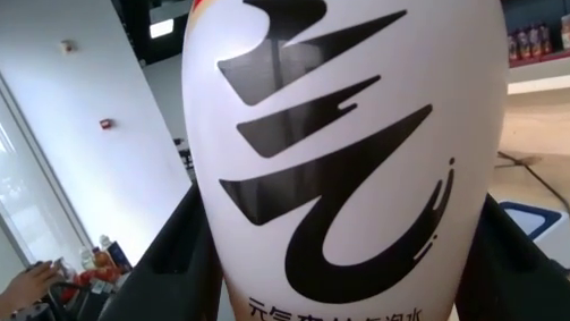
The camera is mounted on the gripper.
Depth reading at the surface at <237, 244>? Use centimeters. No need to be exact.
Somewhere near 8 cm.

Depth reading at the surface at <318, 166>? Use centimeters. No need to be exact.
Somewhere near 6 cm.

Depth reading at the surface at <299, 211>? Use centimeters. No need to be exact.
Somewhere near 7 cm.

Depth reading at the surface at <323, 155>? Use centimeters. No need to be exact.
Somewhere near 6 cm.

Depth reading at the surface at <396, 267>? Use centimeters. No need to be exact.
Somewhere near 7 cm.

Depth reading at the surface at <330, 186>? Use centimeters. No need to be exact.
Somewhere near 7 cm.

What's the distance from my viewpoint to the surface at <524, 151>? Use centimeters. No need to be exact.
72 cm, roughly.

What is the direct line distance between the surface at <524, 151> and the surface at <330, 186>? Use centimeters. No need to be exact.
roughly 81 cm

